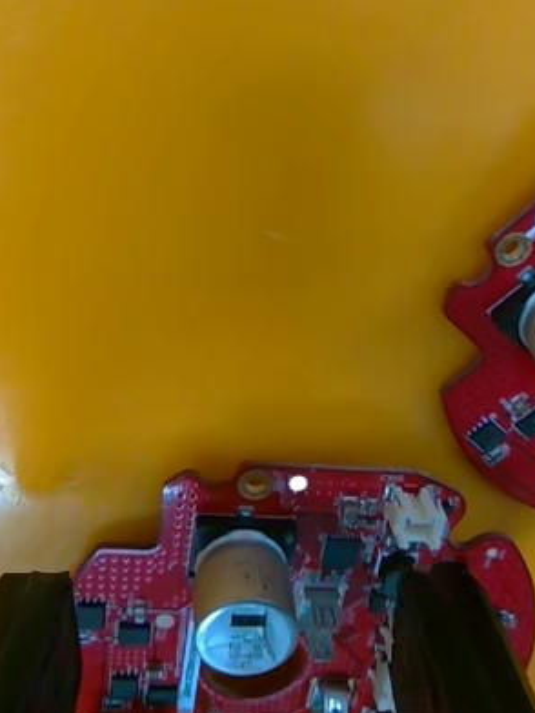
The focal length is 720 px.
Find the distance between point [253, 710] and the circuit board at [250, 637]. A rough figure will do.

approx. 43 mm

Find the distance between point [403, 477] and point [408, 95]. A rough figure will do.

approx. 63 mm

Find the distance between point [381, 377] and point [504, 441]. A rough figure will do.

approx. 30 mm

